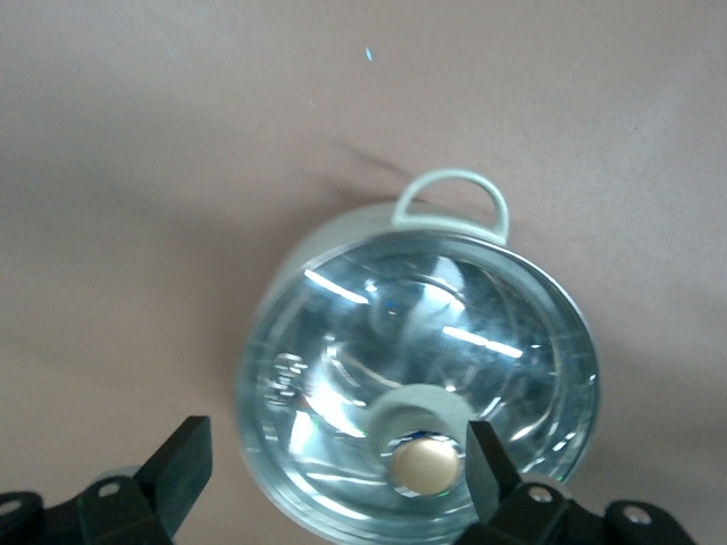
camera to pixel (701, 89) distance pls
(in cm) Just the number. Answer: 36.4
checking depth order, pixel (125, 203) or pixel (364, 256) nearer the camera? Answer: pixel (364, 256)
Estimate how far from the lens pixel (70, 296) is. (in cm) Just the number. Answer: 40.5
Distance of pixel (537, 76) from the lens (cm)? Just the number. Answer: 36.0
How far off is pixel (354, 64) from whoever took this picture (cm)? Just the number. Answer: 35.6
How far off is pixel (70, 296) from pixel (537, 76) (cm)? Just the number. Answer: 45.6
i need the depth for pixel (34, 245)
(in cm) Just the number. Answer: 39.2
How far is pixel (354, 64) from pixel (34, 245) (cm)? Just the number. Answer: 32.5
